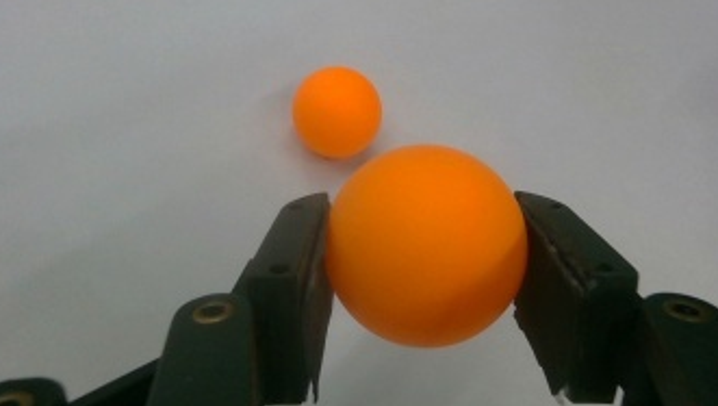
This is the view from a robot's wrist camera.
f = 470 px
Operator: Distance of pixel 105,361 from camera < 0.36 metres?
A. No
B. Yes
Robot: B.
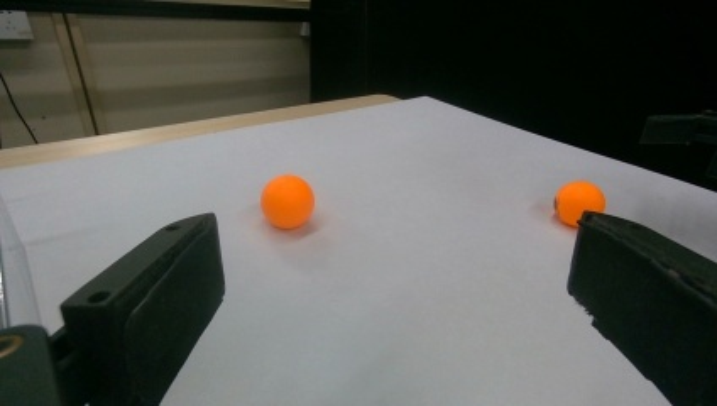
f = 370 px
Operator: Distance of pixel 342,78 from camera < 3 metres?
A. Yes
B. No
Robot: A.
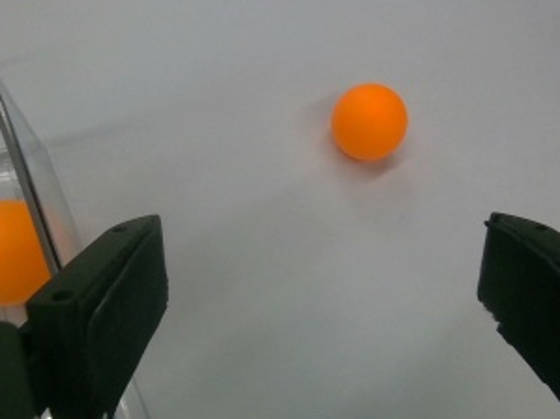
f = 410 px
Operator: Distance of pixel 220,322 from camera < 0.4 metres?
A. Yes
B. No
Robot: A.
